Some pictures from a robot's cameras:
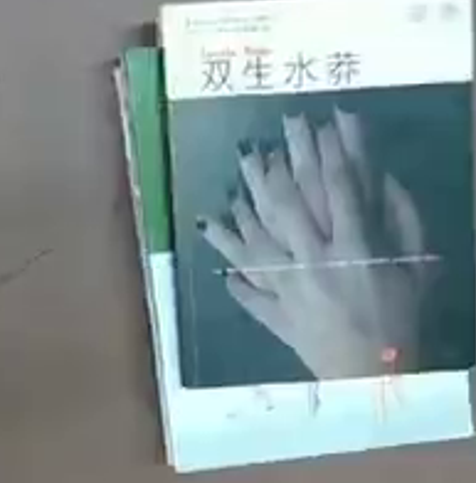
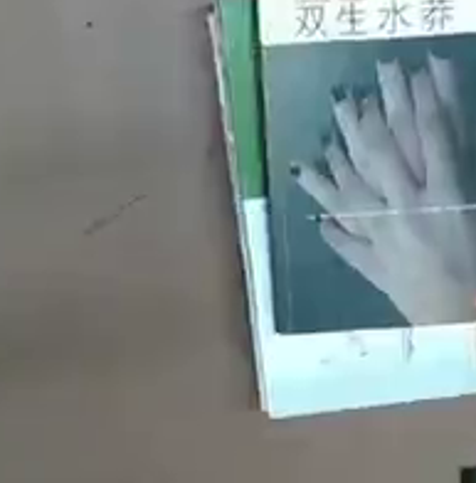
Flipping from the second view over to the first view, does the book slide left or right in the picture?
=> Left.
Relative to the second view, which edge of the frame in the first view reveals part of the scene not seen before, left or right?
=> Right.
